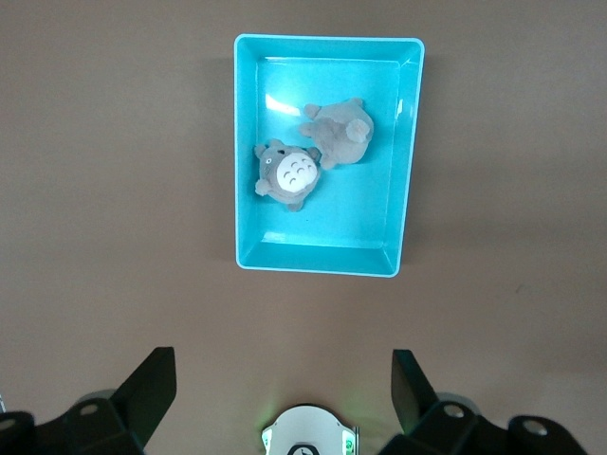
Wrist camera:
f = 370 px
To center the light grey plush toy at [340, 130] on the tool axis, the gripper moves 0.057 meters to the right and 0.173 meters up.
The fingertips would come level with the light grey plush toy at [340, 130] after a forward move of 0.371 meters.
